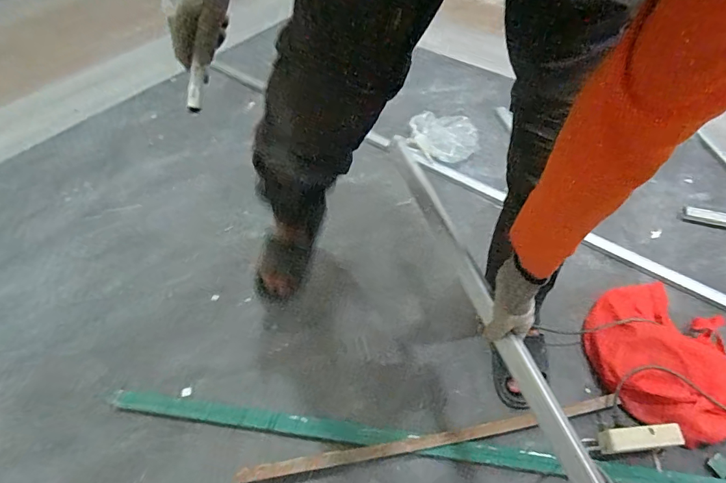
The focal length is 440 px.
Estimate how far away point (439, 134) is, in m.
1.512
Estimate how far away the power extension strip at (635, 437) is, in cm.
88.5
